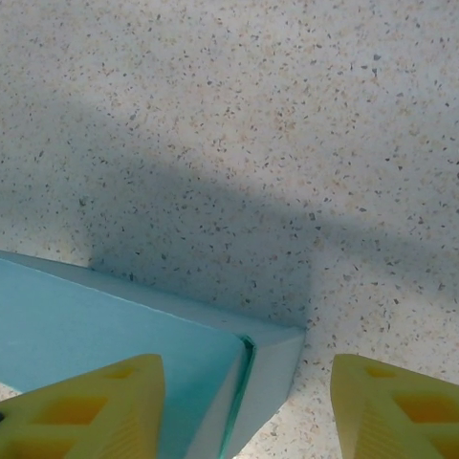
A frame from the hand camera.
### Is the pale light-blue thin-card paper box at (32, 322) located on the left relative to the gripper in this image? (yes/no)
yes

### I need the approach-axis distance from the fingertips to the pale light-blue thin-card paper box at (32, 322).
approximately 31 mm

